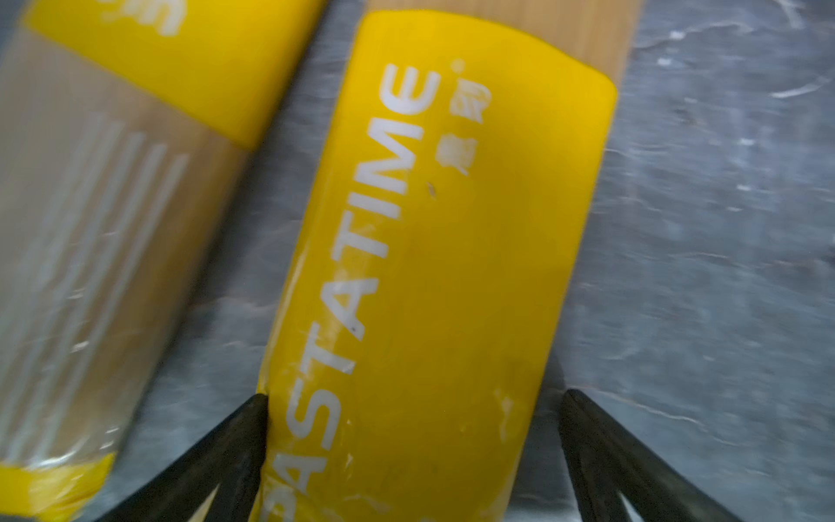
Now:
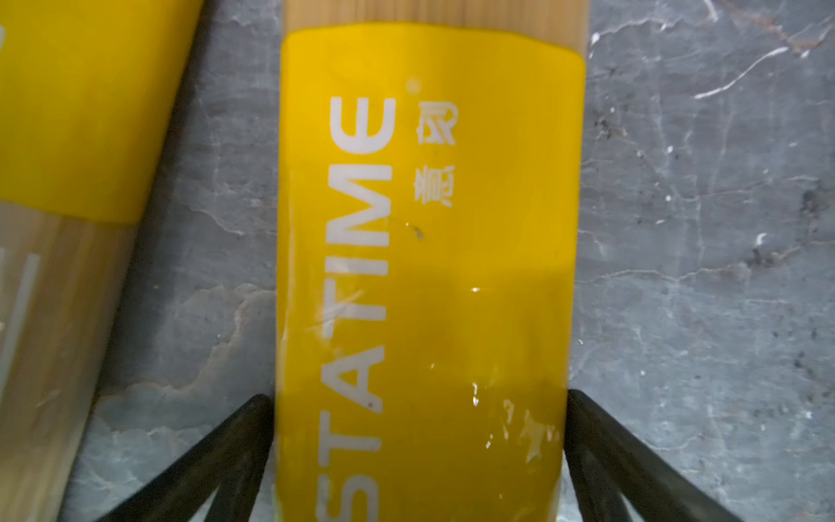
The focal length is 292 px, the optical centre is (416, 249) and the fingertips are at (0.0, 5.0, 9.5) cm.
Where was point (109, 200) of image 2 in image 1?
[241, 123]
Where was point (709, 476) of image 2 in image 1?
[778, 482]
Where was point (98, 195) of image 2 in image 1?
[235, 117]
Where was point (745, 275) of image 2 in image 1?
[822, 273]
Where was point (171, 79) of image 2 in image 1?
[300, 37]
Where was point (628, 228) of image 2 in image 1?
[700, 211]
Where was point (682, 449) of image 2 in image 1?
[749, 447]
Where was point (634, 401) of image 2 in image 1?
[698, 387]
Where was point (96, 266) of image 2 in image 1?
[219, 178]
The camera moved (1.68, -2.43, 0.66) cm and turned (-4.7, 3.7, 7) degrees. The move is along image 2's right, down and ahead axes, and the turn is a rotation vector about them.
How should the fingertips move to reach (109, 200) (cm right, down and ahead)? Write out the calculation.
Match in image 1: (241, 123)
Lens distortion: small
Corrected for the turn = (241, 123) rotated by (4.7, -3.7, -7) degrees = (190, 113)
Parallax in y = 113 - 200 = -87 px
Pixels from centre = 113 - 249 = -136 px
Depth = (focal length * move down - pixels from centre * move ahead) / parallax = (292 * (-2.43) - (-136) * 0.66) / (-87) = (-709.56 - (-89.76)) / (-87) = -619.8 / (-87) = 7.1 cm
Right of the camera = (x - centre x) * depth / focal length = (109 - 416) * 7.1 / 292 = -7.5 cm
Down from the camera = (y - centre y) * depth / focal length = (200 - 249) * 7.1 / 292 = -1.2 cm
From the fingertips = (right, down, depth) - fingertips = (-7.5, -1.2, 7.1) - (0.0, 5.0, 9.5) = (-7.5, -6.2, -2.4) cm
Between the fingers? no
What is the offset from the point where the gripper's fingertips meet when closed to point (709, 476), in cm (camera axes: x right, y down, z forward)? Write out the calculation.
Match in image 1: (778, 482)
Lens distortion: small
Corrected for the turn = (778, 482) rotated by (4.7, -3.7, -7) degrees = (738, 392)
Parallax in y = 392 - 476 = -84 px
Pixels from centre = 392 - 249 = 143 px
Depth = (focal length * move down - pixels from centre * move ahead) / parallax = (292 * (-2.43) - 143 * 0.66) / (-84) = (-709.56 - 94.38) / (-84) = -803.94 / (-84) = 9.6 cm
Right of the camera: about 9.6 cm
Down from the camera: about 7.0 cm
From the fingertips = (right, down, depth) - fingertips = (9.6, 7.0, 9.6) - (0.0, 5.0, 9.5) = (9.6, 2.0, 0.1) cm
Between the fingers? no
